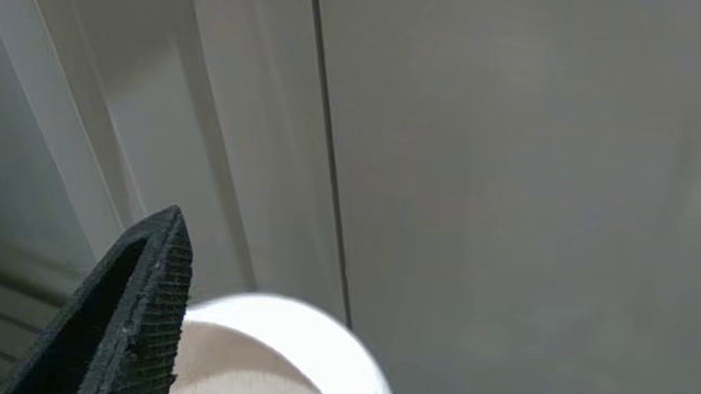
I want to know how far pixel (x=463, y=345) is from the camera. A rough figure will do.

That's 0.40 meters.

Range to pixel (x=126, y=87)? A rough figure will do.

That's 0.34 meters.

What distance separates pixel (x=142, y=68) from pixel (x=617, y=246)? A rough figure will do.

About 0.23 meters.

how far behind pixel (x=652, y=148), depth-wise, is pixel (x=256, y=15)? A rough figure will do.

Pixel (x=256, y=15) is farther by 0.06 meters.

distance from camera to pixel (x=617, y=246)? A rough figure will do.

Close to 0.30 meters.

